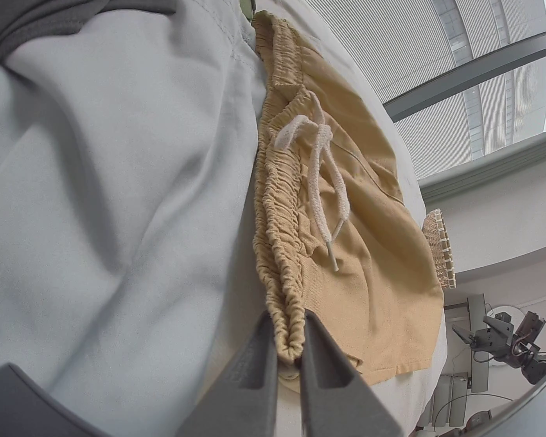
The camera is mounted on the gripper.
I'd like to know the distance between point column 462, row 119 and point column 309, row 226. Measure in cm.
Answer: 179.0cm
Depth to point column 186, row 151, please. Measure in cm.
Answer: 7.1cm
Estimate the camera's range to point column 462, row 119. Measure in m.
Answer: 1.016m
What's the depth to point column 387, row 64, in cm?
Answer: 91.6cm
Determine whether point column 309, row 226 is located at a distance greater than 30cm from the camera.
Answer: no
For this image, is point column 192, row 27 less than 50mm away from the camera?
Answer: no
